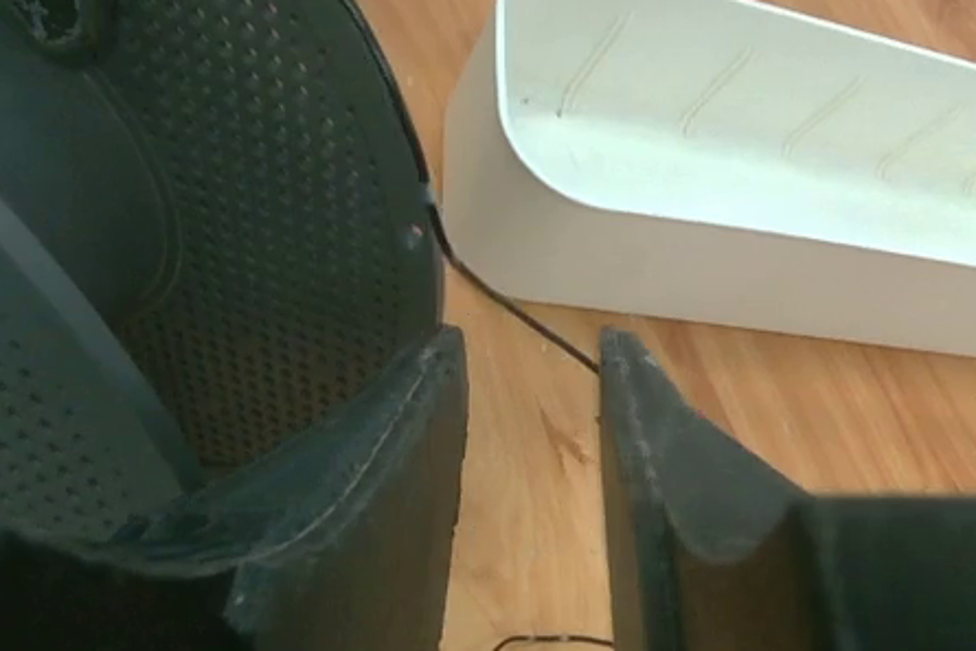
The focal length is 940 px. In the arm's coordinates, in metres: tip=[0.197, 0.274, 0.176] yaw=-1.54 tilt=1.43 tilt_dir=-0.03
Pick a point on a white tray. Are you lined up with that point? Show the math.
White tray: at (740, 165)
Where the gripper would land if it went straight down: (322, 561)
Offset right in the image ≈ 0.160 m
Offset up in the image ≈ 0.183 m
Image right, in the arm's axes = (cos(yaw), sin(yaw)) = (cos(-1.54), sin(-1.54)) = (0.031, -1.000)
Image up, in the arm's axes = (-sin(yaw), cos(yaw)) = (1.000, 0.031)
Move = offset right × image right + offset up × image up = 0.160 × (0.031, -1.000) + 0.183 × (1.000, 0.031) = (0.188, -0.154) m
Goal = tip + move = (0.197, 0.274) + (0.188, -0.154) = (0.385, 0.120) m
Distance to move = √(0.188² + (-0.154)²) = 0.243 m
Lined up (within 0.02 m)? 0.243 ≥ 0.02, so no
